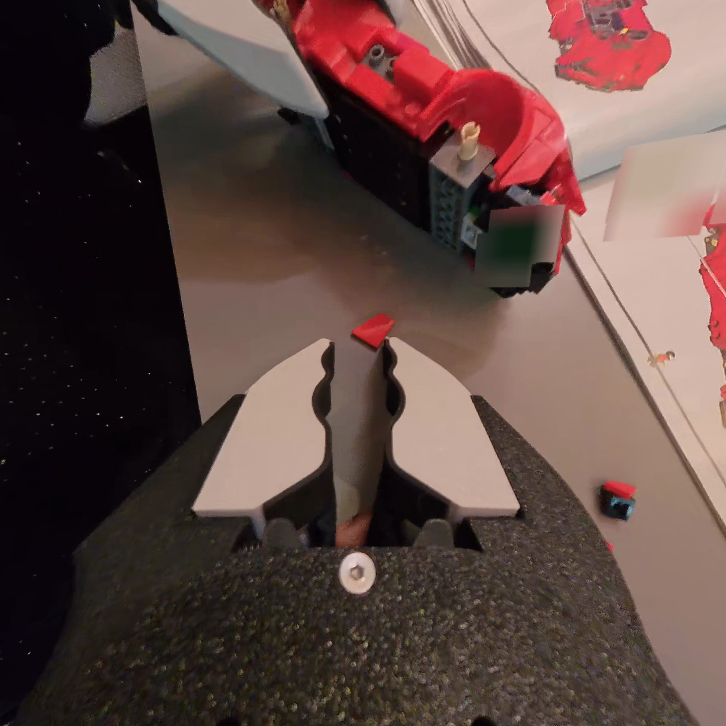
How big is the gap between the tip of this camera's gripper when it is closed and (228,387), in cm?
7.1

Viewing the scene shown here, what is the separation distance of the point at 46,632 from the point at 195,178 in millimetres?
278

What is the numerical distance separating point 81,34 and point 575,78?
0.286 metres

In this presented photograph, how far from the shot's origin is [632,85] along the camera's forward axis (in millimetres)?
130

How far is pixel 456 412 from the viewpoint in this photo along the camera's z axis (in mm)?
88

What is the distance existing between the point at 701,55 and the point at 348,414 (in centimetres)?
21.5

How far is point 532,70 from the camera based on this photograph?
14.6 centimetres

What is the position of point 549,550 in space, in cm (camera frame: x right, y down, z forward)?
(3.5, 3.5, 5.7)

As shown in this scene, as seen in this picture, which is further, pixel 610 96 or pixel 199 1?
pixel 610 96

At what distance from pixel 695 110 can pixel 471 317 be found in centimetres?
12.4

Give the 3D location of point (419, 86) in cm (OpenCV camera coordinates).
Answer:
(1.7, -8.2, 9.0)

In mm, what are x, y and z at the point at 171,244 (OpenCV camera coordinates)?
(-119, -74, 189)

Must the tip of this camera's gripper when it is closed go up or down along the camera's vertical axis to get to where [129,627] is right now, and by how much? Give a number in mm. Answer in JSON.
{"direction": "down", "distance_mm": 47}

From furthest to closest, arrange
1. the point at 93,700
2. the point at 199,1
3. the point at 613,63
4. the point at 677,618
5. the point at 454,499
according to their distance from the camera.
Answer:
1. the point at 613,63
2. the point at 677,618
3. the point at 199,1
4. the point at 454,499
5. the point at 93,700

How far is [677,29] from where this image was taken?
5.37 inches

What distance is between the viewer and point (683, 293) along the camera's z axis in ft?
0.437

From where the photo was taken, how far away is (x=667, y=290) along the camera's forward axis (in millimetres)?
134

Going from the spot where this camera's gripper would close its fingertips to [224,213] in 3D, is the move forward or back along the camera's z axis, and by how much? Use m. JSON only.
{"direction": "forward", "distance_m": 0.031}

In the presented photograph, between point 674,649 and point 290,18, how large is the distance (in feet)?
0.885

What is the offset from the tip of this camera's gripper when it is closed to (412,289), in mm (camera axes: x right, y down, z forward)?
(26, -28, 8)

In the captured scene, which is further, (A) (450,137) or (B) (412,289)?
(B) (412,289)

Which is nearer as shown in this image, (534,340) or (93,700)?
(93,700)

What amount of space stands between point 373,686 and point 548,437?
0.121 metres

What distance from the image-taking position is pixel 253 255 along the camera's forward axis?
0.551ft

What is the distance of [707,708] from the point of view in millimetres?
108

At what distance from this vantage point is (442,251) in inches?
6.02

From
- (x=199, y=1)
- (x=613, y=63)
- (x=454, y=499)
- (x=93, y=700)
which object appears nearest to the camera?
(x=93, y=700)
